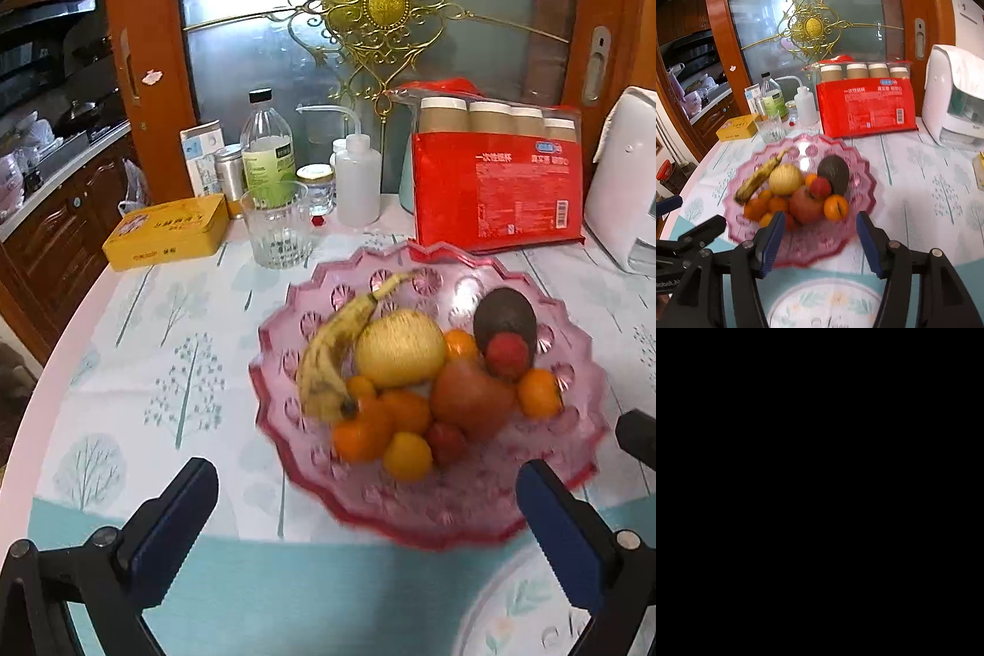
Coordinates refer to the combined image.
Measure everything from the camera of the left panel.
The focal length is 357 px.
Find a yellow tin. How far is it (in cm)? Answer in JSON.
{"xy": [166, 231], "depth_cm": 40.5}
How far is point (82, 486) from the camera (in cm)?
24.3
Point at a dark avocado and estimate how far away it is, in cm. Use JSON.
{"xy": [504, 318], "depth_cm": 27.1}
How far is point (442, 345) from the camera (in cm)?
27.2
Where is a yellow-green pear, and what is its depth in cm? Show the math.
Position in the image: (399, 348)
Edge pixels: (354, 361), (444, 338)
Size in the image = sqrt((444 - 354)^2 + (361 - 338)^2) = 93 px
True size: about 7.2 cm
Distance from the camera = focal length * true size / size in the image = 357 * 7.2 / 93 = 27.6 cm
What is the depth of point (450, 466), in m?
0.255
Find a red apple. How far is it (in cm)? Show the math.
Position in the image: (472, 397)
Edge pixels: (456, 427), (488, 373)
Size in the image = sqrt((488 - 456)^2 + (427 - 373)^2) = 63 px
True size: about 4.7 cm
Distance from the camera = focal length * true size / size in the image = 357 * 4.7 / 63 = 26.6 cm
